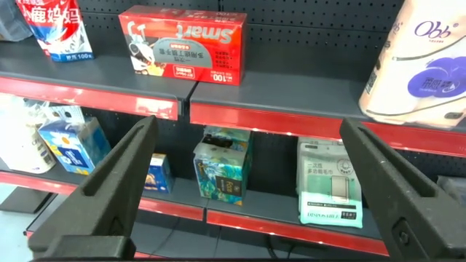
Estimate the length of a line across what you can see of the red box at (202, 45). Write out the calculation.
True size ~ 22.9 cm
Edge pixels: (127, 40), (244, 49)
Apparent size = sqrt((244 - 127)**2 + (49 - 40)**2) = 117 px
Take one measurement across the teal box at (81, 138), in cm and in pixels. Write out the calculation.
True size ~ 15.4 cm
Edge pixels: (56, 156), (99, 126)
Apparent size = sqrt((99 - 56)**2 + (156 - 126)**2) = 52 px
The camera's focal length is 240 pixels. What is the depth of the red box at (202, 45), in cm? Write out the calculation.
Depth = focal length * true size / apparent size = 240 * 22.9 / 117 = 47.0 cm
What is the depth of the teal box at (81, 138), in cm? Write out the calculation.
Depth = focal length * true size / apparent size = 240 * 15.4 / 52 = 71.1 cm
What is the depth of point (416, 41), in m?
0.324
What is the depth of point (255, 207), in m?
0.716
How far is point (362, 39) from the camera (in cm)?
58.0
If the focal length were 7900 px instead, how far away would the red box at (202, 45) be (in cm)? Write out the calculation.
Depth = focal length * true size / apparent size = 7900 * 22.9 / 117 = 1546.2 cm
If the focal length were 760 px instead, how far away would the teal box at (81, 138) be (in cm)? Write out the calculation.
Depth = focal length * true size / apparent size = 760 * 15.4 / 52 = 225.1 cm
